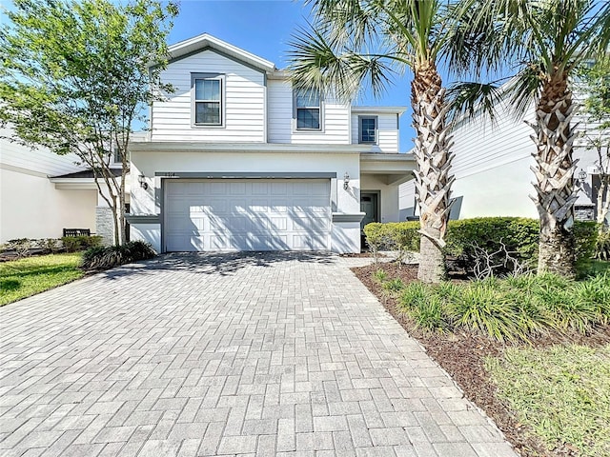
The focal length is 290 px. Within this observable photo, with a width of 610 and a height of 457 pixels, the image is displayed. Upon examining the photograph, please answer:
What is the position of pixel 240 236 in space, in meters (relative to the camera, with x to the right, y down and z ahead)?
(-2.41, 0.30, 10.73)

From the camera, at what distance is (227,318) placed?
4.32 metres

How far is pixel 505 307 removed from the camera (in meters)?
3.62

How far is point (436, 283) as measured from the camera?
17.6ft

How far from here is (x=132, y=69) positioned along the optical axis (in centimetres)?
837

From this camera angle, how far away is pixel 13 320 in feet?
14.0

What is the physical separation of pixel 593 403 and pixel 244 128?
1102 cm

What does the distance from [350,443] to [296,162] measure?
9399 millimetres

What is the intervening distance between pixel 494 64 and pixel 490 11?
1.53 meters

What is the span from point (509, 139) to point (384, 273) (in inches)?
404

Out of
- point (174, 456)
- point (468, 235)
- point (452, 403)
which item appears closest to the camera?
point (174, 456)

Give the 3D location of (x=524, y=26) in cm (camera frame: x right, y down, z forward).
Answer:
(343, -316, 448)

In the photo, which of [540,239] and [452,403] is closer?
[452,403]

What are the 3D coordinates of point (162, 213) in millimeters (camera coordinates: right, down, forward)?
(-5115, -530, 10297)

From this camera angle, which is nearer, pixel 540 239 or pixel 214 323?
pixel 214 323

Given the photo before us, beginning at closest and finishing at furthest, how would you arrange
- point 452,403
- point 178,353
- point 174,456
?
point 174,456, point 452,403, point 178,353

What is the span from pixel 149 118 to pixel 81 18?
3324 millimetres

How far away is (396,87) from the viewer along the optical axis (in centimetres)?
694

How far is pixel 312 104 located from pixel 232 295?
28.4 feet

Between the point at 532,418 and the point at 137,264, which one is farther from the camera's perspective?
the point at 137,264

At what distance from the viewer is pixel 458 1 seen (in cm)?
468

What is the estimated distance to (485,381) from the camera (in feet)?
8.53

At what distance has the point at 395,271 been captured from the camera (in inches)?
272
